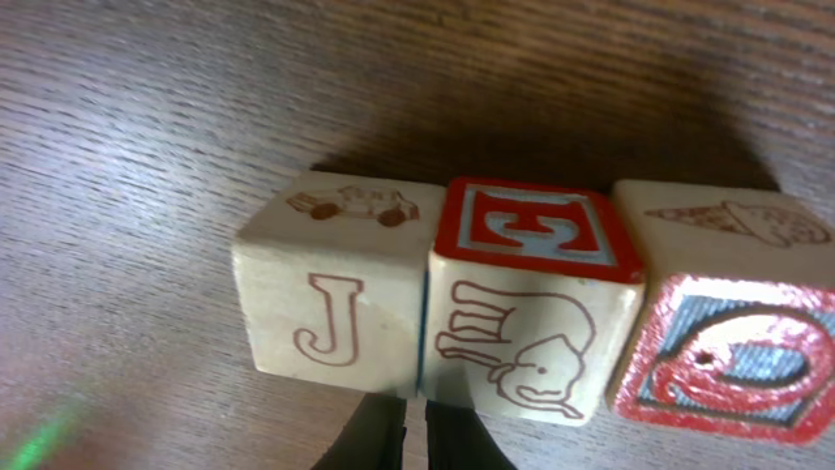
width of the elephant block seen at <538, 268>? Tell me briefly.
Answer:
Around 2.8 cm, I'd say.
From end to end, how long is the elephant block seen at <538, 268>? Tell me briefly.
Answer:
I'd guess 4.0 cm.
Work out how far the elephant block seen at <538, 268> is from the camera's viewpoint. Tell me briefly.
Answer:
About 5.7 cm from the camera.
